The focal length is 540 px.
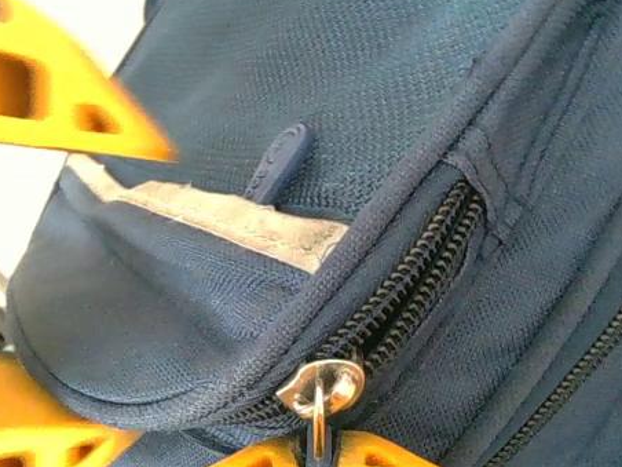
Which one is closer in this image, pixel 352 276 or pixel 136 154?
pixel 352 276

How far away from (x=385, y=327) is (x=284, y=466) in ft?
0.088

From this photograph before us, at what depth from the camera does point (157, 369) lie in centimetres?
9.6

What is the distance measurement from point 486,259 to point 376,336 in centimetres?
2.4

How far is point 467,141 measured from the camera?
84 mm

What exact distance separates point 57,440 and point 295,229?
6.0 cm

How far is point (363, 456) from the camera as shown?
0.080 metres

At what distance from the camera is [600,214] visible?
92 millimetres

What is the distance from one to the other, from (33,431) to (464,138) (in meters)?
0.092

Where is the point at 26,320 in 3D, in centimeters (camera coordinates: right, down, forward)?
(-6.9, 2.1, 13.2)

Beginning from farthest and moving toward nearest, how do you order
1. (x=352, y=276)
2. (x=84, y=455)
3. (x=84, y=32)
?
1. (x=84, y=32)
2. (x=84, y=455)
3. (x=352, y=276)

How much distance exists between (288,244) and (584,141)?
0.054 metres

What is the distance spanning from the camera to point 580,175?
0.093m

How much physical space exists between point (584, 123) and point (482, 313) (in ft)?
0.122

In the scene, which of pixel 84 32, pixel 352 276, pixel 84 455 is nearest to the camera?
pixel 352 276

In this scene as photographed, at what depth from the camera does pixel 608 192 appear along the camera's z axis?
0.093 meters

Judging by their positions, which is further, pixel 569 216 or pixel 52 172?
pixel 52 172

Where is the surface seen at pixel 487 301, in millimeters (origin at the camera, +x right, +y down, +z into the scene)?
(31, 12, 93)

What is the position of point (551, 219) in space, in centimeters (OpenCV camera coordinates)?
(4.1, -0.2, 9.2)

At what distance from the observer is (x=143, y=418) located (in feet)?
0.295

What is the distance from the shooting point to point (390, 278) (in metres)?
0.086

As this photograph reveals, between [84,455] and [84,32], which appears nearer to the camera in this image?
[84,455]

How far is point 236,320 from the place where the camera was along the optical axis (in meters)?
0.093
